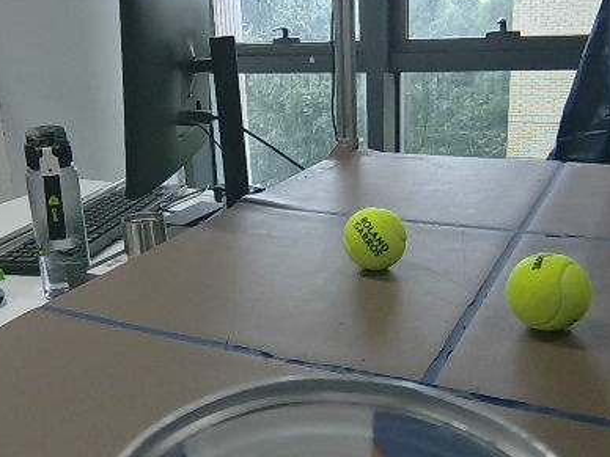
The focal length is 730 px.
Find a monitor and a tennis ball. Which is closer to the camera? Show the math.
Monitor: at (173, 54), depth ≈ 110.9 cm
Tennis ball: at (547, 285), depth ≈ 60.4 cm
Depths: 60.4 < 110.9
Closer: tennis ball
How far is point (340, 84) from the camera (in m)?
1.32
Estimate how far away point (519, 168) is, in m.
1.20
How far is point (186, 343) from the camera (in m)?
0.65
